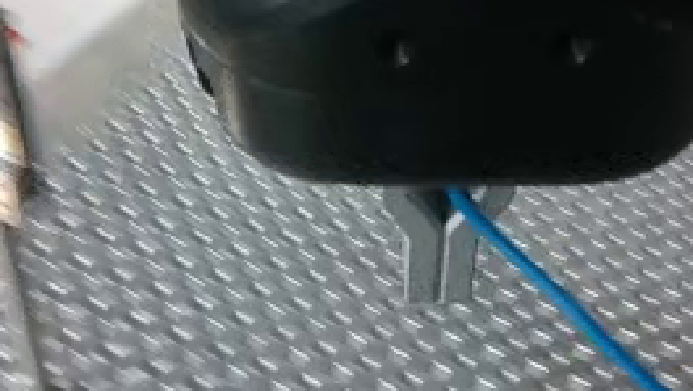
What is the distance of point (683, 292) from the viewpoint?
1.334 feet

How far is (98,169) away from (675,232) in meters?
0.319

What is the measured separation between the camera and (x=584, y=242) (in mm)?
429

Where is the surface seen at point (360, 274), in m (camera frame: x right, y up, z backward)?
(0.007, -0.039, -0.389)

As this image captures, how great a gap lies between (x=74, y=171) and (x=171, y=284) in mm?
96

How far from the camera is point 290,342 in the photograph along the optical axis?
13.82 inches

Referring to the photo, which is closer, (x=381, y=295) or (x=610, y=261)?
(x=381, y=295)

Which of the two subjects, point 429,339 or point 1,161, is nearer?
point 1,161

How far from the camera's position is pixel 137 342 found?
344mm

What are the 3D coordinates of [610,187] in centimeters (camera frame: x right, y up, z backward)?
(15.7, 0.5, -47.1)

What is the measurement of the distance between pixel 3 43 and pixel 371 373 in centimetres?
20.1

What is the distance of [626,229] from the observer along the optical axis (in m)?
0.442

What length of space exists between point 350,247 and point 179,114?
0.467 feet

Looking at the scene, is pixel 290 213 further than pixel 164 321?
Yes

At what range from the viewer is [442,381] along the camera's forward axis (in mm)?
344

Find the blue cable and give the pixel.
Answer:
(618, 355)

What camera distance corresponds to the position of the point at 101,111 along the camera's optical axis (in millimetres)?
466

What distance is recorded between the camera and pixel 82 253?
1.243ft
